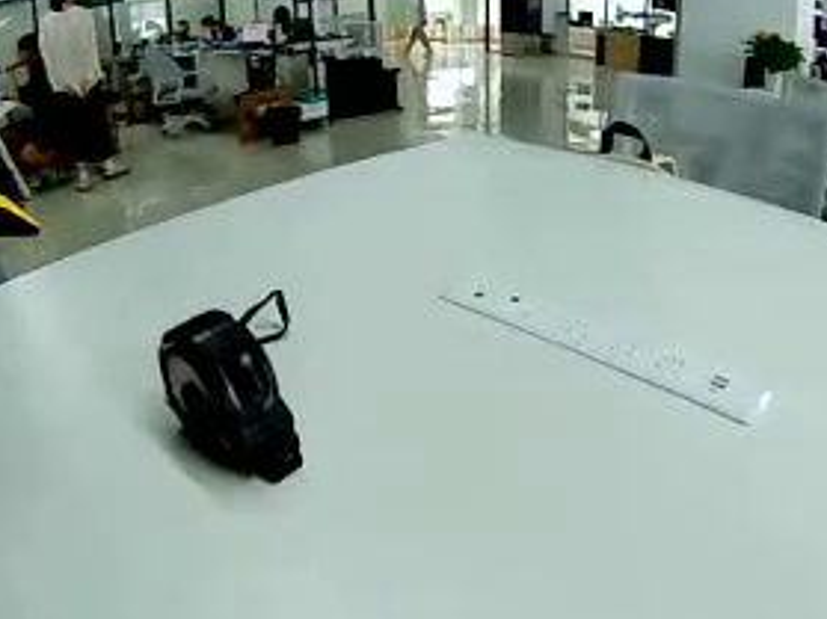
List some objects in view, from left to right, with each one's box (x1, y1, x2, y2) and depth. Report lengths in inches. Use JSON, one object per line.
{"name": "office chair", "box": [142, 41, 210, 136], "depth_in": 194.3}
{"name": "black tape measure", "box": [160, 290, 302, 483], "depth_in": 13.7}
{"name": "white power strip", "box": [442, 287, 774, 426], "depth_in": 16.5}
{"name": "office chair", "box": [599, 121, 679, 178], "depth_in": 40.0}
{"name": "green potted plant", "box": [744, 30, 803, 89], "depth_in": 104.3}

